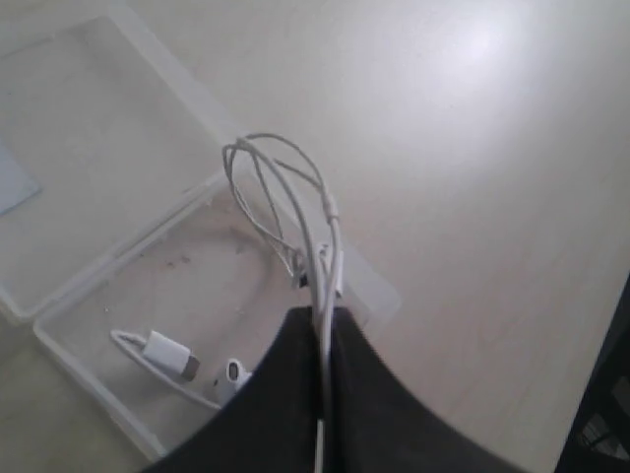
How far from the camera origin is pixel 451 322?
24.5 cm

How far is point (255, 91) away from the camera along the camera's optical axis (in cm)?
24.3

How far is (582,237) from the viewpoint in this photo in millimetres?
321

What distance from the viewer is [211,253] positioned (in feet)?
0.66

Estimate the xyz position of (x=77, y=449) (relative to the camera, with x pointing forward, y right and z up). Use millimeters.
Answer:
(157, -76, -76)

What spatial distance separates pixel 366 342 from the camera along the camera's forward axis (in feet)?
0.31

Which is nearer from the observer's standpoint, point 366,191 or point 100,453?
point 100,453

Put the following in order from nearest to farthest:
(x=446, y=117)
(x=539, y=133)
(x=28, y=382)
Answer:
(x=28, y=382), (x=446, y=117), (x=539, y=133)

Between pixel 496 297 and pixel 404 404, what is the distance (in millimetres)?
210

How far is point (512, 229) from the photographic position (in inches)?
11.53

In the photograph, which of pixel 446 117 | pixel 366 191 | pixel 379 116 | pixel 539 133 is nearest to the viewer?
pixel 366 191

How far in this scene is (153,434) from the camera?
16.8 centimetres

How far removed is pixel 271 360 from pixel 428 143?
0.22 m

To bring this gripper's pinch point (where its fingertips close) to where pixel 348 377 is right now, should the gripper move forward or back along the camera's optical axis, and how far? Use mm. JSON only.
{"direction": "back", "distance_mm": 36}

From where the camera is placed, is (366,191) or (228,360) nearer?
(228,360)

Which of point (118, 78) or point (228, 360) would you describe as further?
point (118, 78)

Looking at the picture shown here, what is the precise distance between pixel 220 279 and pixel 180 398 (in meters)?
0.05

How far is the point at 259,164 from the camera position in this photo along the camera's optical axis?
0.720ft

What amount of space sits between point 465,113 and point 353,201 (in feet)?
0.38

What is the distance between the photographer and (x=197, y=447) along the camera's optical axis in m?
0.06

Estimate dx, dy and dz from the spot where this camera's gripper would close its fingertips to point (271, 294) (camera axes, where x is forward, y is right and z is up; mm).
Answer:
(87, -20, -2)

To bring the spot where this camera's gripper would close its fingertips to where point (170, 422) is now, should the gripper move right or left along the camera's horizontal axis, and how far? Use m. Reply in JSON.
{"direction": "left", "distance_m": 0.052}

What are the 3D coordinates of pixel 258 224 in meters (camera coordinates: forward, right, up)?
(0.214, -0.024, -0.004)

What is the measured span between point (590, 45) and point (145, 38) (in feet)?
1.26

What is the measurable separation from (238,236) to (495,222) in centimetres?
16.1

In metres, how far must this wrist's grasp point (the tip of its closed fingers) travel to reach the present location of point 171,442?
0.09

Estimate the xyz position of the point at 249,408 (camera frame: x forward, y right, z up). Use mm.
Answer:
(75, -10, -30)
